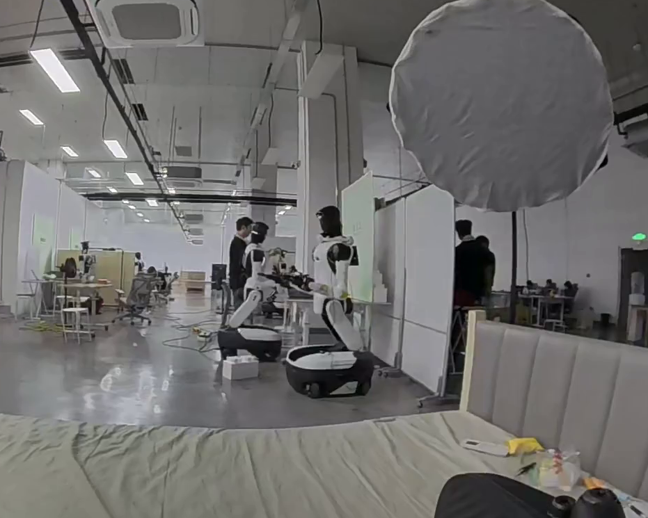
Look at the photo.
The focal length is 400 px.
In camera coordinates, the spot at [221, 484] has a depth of 0.81m.
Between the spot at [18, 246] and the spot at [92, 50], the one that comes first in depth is the spot at [92, 50].
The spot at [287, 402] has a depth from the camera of 2.94m.
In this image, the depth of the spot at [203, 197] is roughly 7.63m.
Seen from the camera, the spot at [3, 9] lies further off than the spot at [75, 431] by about 2.99m.
